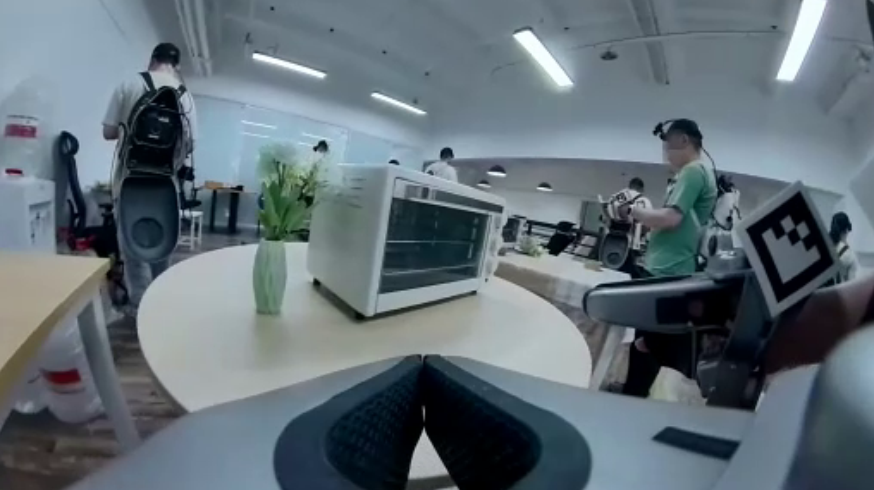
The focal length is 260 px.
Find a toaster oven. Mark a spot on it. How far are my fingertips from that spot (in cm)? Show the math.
Where the fingertips would meet: pixel (441, 350), depth ≈ 11.0 cm
Toaster oven: pixel (405, 236), depth ≈ 46.6 cm
Forward = object depth - fingertip depth = 46.6 - 11.0 = 35.6 cm
Right of the fingertips ≈ -4.1 cm
Down from the fingertips ≈ -4.4 cm
Distance = √(forward² + right² + down²) = √(35.6² + (-4.1)² + (-4.4)²) = 36.1 cm
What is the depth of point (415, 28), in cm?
375.8
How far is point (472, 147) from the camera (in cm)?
572.4
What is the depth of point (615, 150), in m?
3.85
